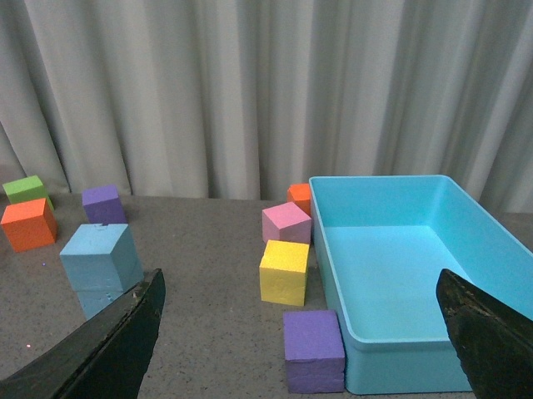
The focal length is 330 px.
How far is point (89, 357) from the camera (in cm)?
6.5
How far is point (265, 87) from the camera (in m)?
0.635
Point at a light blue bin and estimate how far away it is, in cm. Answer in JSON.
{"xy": [387, 232], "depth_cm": 59.8}
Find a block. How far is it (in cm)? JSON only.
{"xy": [28, 222], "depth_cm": 53.9}
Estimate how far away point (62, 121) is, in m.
0.645
